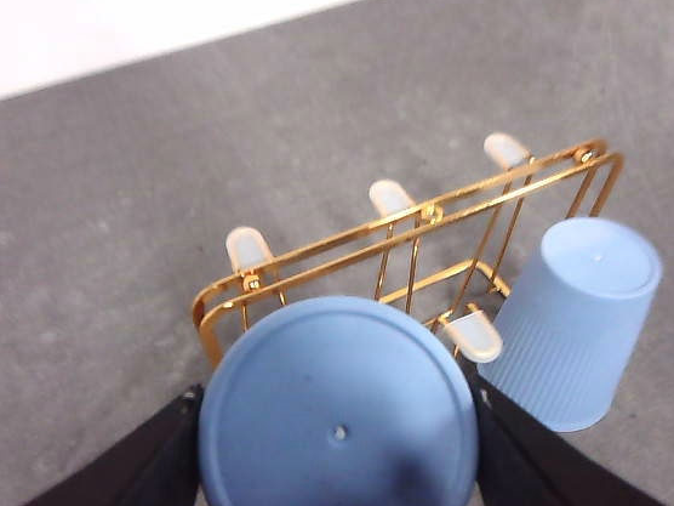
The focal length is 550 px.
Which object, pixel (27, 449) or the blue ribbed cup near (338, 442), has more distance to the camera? pixel (27, 449)
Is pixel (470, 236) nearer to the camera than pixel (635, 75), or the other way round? pixel (470, 236)
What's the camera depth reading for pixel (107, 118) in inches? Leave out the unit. 22.1
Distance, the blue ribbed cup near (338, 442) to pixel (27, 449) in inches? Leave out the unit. 13.2
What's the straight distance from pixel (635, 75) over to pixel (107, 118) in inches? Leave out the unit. 22.2
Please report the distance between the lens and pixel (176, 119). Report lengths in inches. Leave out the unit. 22.1
